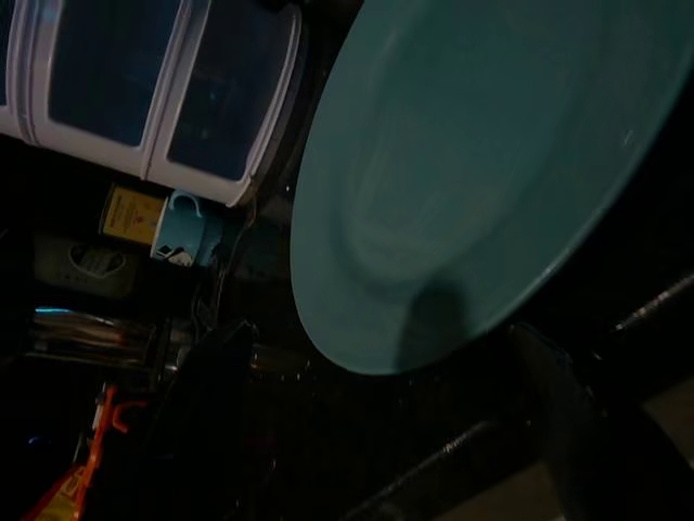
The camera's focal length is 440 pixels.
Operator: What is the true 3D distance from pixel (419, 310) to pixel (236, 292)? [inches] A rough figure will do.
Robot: 13 inches.
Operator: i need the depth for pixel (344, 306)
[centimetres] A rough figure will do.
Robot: 19 centimetres.
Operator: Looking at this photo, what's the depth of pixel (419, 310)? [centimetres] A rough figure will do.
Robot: 15 centimetres.
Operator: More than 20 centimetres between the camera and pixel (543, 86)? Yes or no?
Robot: No.
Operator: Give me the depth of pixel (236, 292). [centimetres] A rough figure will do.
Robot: 44 centimetres.
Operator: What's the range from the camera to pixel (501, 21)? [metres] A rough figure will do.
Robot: 0.17 metres.
